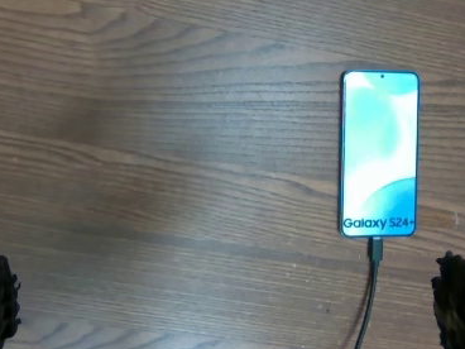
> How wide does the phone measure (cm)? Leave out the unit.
7.5
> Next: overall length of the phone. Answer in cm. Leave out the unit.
15.6
